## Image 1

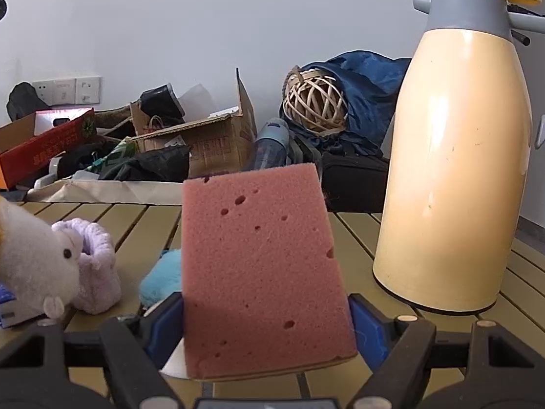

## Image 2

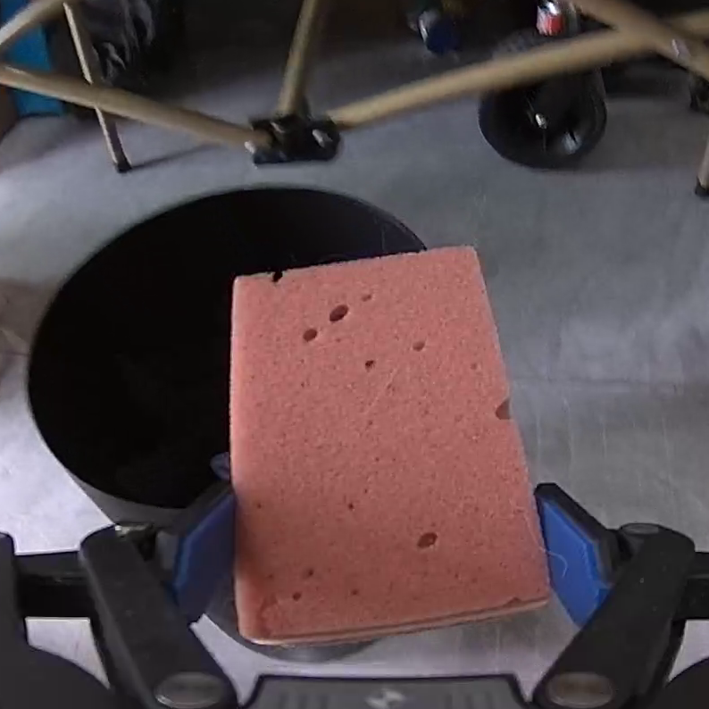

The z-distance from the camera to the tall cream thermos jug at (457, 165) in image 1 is 0.265 m.
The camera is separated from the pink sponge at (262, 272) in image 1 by 0.141 m.
